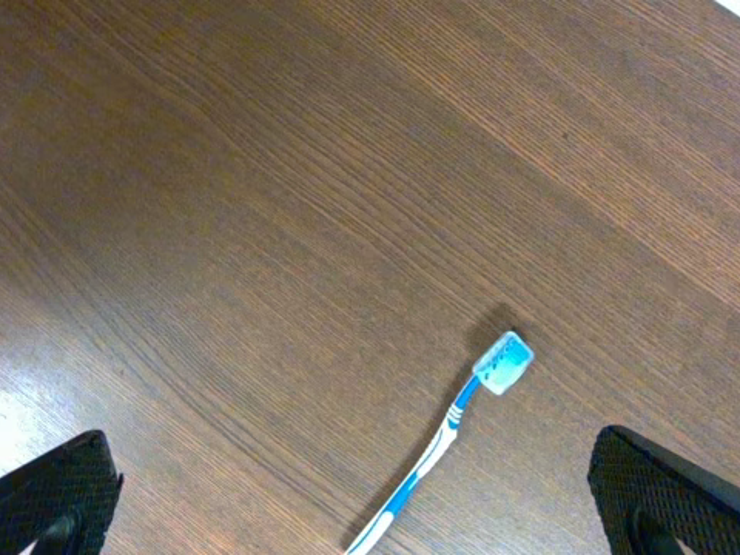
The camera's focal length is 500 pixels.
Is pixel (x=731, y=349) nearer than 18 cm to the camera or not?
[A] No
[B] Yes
A
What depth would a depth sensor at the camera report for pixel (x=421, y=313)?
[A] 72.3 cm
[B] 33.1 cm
B
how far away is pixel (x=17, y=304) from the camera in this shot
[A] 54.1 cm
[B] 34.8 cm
B
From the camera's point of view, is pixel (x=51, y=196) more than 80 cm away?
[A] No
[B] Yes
A
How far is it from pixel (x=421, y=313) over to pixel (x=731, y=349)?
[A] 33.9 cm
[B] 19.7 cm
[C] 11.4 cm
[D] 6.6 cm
B
